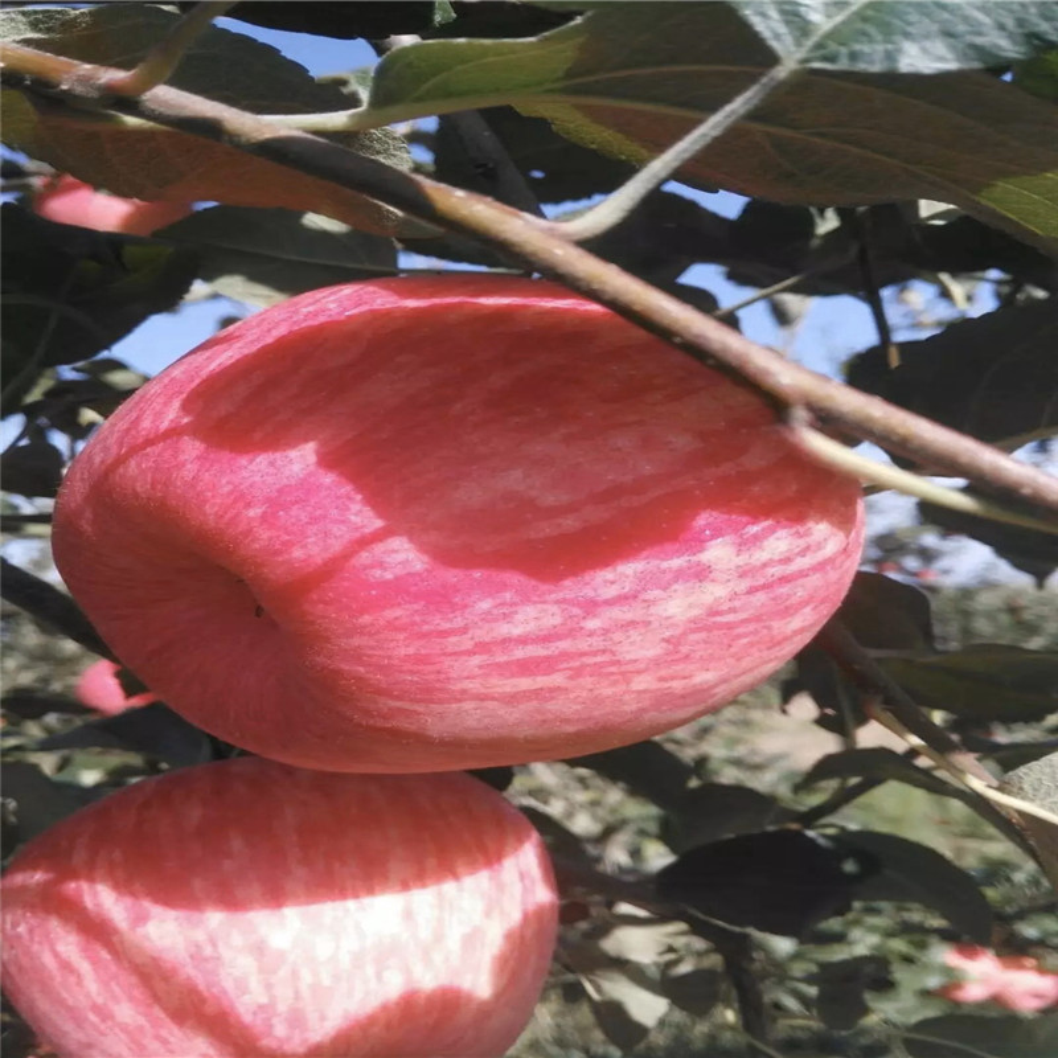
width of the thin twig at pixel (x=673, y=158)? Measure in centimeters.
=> roughly 0.2 cm
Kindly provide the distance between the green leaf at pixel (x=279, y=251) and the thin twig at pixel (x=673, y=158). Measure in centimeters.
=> roughly 12.0 cm
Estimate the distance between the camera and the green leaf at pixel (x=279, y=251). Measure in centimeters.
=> roughly 29.7 cm
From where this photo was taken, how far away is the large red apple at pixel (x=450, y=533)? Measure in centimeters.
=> roughly 19.6 cm
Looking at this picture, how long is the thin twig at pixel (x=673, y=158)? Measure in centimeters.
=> roughly 2.8 cm
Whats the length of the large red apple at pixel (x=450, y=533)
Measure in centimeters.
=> roughly 8.4 cm
